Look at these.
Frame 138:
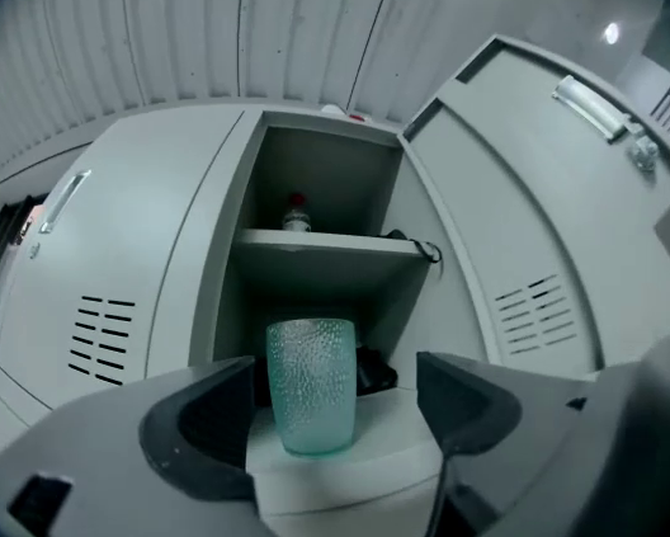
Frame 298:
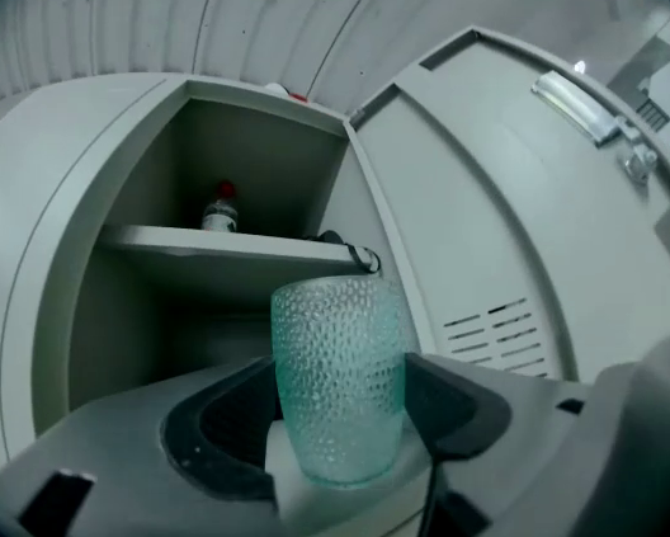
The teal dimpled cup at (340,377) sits 7 cm from the camera.
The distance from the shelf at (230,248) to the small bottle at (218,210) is 21 cm.
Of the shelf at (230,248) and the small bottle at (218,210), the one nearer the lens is the shelf.
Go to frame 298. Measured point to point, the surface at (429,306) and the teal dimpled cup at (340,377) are 11 cm apart.
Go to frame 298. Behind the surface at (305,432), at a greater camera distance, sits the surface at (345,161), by 22 cm.
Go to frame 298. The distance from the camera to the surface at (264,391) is 7 cm.
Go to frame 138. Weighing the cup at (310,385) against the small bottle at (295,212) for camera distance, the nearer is the cup.
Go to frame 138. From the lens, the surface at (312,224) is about 53 cm away.
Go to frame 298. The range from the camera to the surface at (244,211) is 42 cm.
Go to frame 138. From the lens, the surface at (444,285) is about 24 cm away.
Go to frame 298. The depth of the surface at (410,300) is 15 cm.
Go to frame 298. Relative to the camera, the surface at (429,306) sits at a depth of 15 cm.
